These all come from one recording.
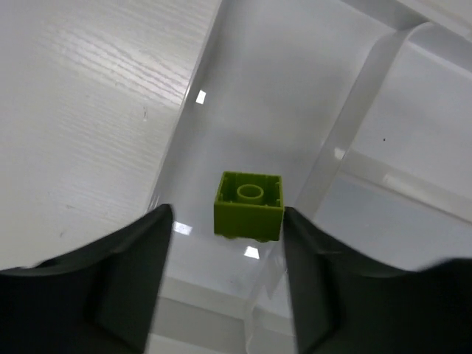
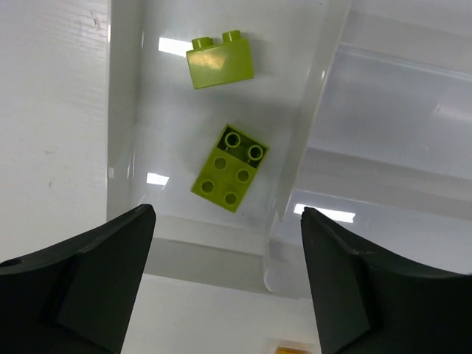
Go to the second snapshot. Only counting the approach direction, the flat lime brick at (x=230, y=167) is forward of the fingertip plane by 0.039 metres.
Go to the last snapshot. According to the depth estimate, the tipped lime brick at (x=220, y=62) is 0.144 metres from the camera.
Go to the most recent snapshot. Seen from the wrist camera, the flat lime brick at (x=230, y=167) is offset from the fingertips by 0.002 metres right.
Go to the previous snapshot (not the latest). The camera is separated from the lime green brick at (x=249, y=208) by 0.134 metres.
